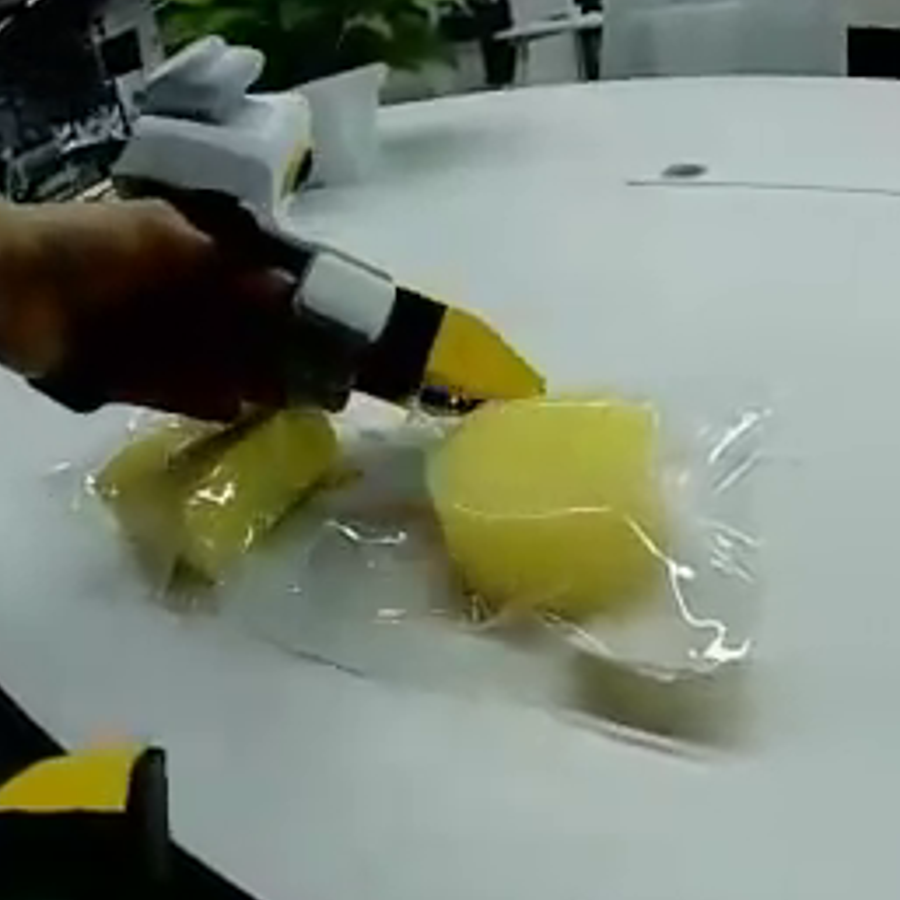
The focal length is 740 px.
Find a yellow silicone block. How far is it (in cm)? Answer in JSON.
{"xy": [541, 485], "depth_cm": 22.2}
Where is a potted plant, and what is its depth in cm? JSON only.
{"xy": [344, 5], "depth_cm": 67.8}
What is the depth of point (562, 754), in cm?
18.7
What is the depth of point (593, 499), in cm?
21.4
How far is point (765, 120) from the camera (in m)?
0.744
